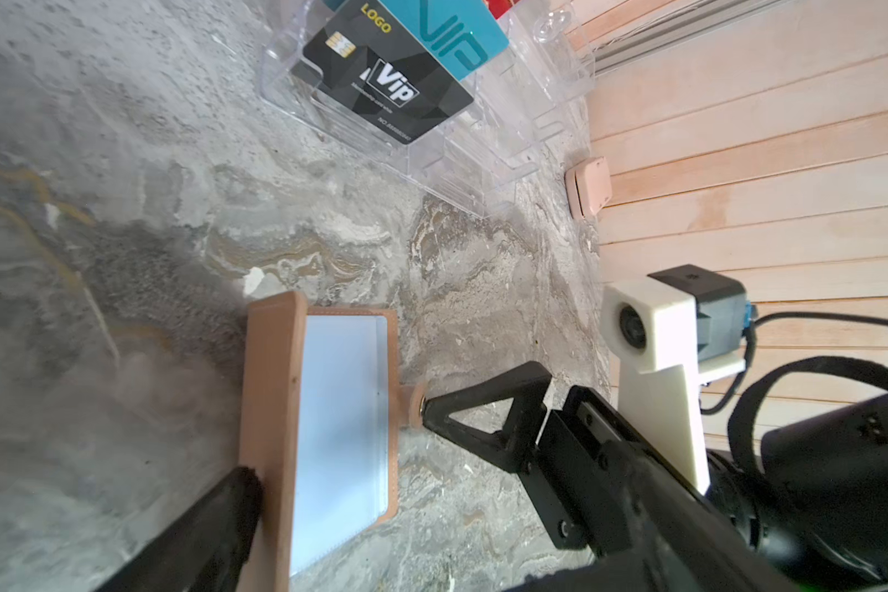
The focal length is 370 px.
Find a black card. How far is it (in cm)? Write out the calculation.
Location: (381, 74)
Endpoints: (327, 22), (431, 128)
Apparent span = √((431 - 327)² + (128 - 22)²) = 148 px
Physical span ≈ 7.8 cm
Depth = focal length · physical span / apparent span = 370 · 7.8 / 148 = 19.5 cm
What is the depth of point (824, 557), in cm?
15.7
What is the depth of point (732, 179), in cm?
59.6
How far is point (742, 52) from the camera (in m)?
0.587
